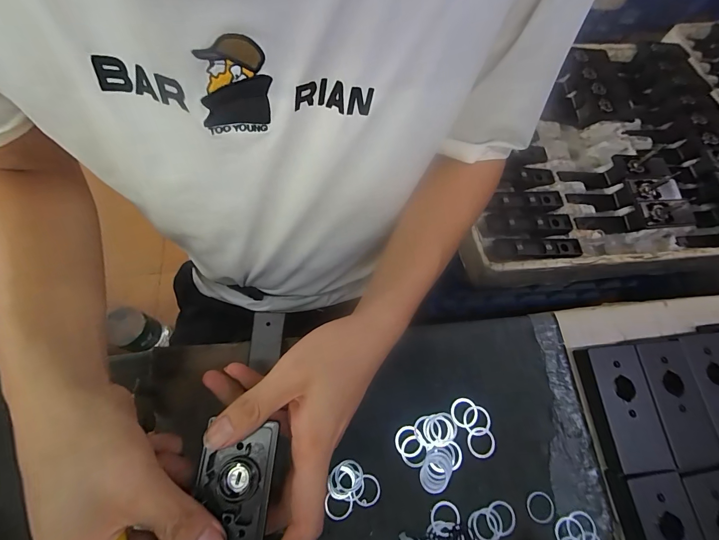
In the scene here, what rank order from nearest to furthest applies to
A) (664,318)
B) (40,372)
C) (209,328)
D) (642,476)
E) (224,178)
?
(40,372)
(224,178)
(642,476)
(664,318)
(209,328)

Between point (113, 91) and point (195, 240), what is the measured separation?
162 millimetres

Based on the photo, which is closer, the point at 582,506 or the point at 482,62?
the point at 482,62

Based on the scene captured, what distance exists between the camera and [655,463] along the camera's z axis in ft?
0.976

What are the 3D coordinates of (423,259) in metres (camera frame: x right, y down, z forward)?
(0.053, -0.009, 0.291)

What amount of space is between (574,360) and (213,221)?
0.368 metres

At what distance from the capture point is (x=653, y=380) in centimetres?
32.1

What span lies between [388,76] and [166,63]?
0.399 feet

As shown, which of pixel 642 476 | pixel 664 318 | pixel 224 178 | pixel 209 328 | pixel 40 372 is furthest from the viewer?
pixel 209 328

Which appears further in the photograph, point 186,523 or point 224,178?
point 224,178

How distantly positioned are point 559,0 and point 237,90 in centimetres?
20.0

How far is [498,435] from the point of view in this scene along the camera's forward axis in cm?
32.5

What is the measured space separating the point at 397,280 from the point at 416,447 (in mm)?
161

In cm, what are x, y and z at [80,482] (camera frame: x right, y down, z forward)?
(-14.7, 11.2, 19.1)

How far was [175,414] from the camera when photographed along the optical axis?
31.4cm

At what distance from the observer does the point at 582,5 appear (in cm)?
21.2

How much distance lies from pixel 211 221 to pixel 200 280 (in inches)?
10.51

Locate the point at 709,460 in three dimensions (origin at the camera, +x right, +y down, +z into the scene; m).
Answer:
(0.306, 0.165, 0.300)

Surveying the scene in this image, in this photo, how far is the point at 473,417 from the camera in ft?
1.082

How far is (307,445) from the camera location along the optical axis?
222mm

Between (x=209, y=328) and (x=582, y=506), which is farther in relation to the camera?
(x=209, y=328)

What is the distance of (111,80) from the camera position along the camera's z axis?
0.197 meters

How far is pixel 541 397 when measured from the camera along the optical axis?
0.339 meters
